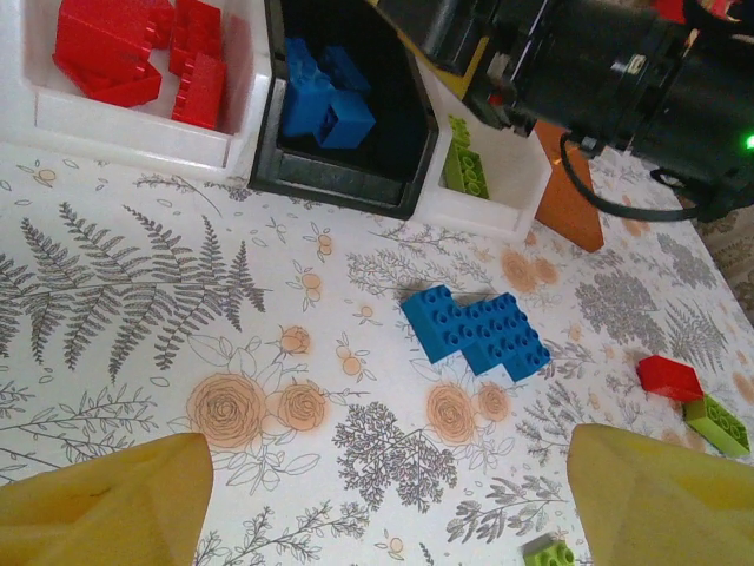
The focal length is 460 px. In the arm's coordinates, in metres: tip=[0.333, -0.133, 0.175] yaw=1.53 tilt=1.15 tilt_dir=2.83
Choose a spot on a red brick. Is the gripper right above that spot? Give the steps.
Red brick: pixel (669, 377)
Going straight down, the gripper lands at: (211, 538)
Error right in the picture ≈ 0.388 m
Error up in the picture ≈ 0.150 m
Picture right, in the arm's axes = (cos(yaw), sin(yaw)) = (cos(1.53), sin(1.53)) = (0.041, 0.999)
Picture up, in the arm's axes = (-sin(yaw), cos(yaw)) = (-0.999, 0.041)
Move = error right × picture right + error up × picture up = 0.388 × (0.041, 0.999) + 0.150 × (-0.999, 0.041) = (-0.134, 0.394) m
Goal = tip + move = (0.333, -0.133) + (-0.134, 0.394) = (0.199, 0.261) m
Distance to move = √((-0.134)² + 0.394²) = 0.416 m
Lined up (within 0.02 m)? 0.416 ≥ 0.02, so no
